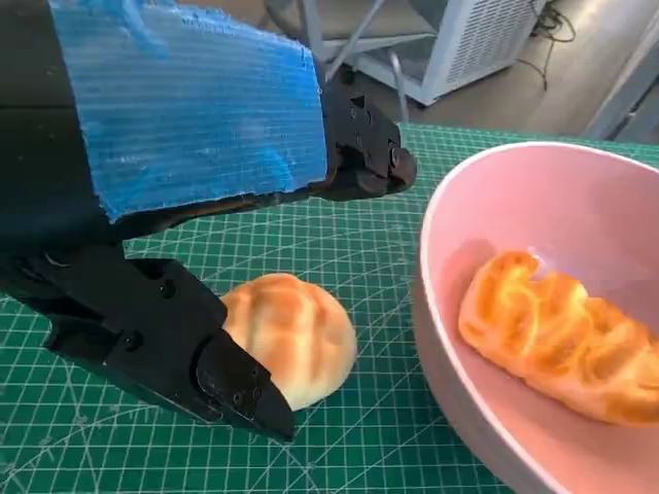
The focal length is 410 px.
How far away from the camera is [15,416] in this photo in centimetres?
19.7

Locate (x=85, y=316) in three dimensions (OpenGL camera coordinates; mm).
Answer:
(-43, -12, -70)

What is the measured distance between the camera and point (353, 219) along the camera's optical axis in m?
0.303

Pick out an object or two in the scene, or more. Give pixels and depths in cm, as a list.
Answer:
- round bun (290, 336): 19.2 cm

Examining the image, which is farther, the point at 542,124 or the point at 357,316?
the point at 542,124

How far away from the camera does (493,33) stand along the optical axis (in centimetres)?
163.3

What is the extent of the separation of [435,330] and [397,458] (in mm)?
97

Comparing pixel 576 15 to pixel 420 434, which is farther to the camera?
pixel 576 15

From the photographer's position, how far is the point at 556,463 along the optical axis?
0.198 meters

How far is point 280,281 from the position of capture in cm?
21.3

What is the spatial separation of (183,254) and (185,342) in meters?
0.193

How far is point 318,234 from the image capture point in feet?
0.954

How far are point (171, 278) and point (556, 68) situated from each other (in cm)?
248.6

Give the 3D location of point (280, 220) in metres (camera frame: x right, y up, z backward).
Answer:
(-0.035, 0.021, -0.294)

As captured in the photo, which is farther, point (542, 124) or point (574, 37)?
point (574, 37)

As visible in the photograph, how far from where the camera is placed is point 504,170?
8.97 inches

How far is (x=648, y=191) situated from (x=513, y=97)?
1.844 meters

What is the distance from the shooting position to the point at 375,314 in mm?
257
